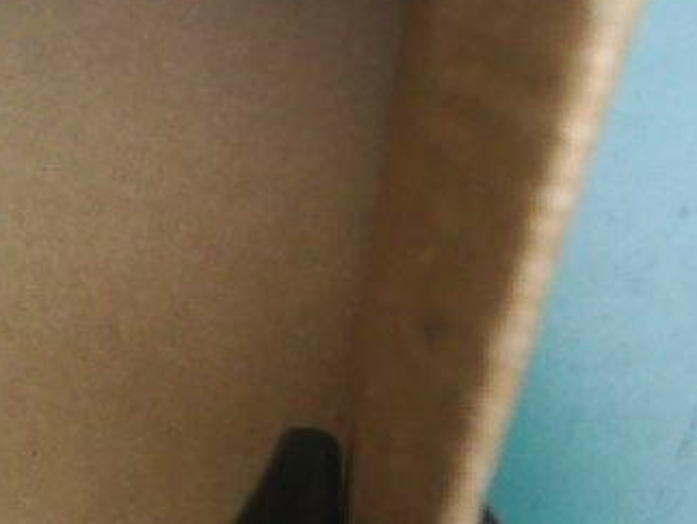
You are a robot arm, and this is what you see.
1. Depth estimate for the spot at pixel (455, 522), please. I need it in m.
0.08
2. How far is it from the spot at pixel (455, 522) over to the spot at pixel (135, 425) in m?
0.12
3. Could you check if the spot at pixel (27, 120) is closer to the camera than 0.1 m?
no
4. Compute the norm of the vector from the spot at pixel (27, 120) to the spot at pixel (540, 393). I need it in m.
0.15
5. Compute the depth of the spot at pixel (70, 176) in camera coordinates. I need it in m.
0.18
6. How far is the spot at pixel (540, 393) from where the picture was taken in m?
0.26
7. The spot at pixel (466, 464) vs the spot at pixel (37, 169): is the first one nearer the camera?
yes
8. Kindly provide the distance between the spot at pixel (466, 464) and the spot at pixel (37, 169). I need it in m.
0.12
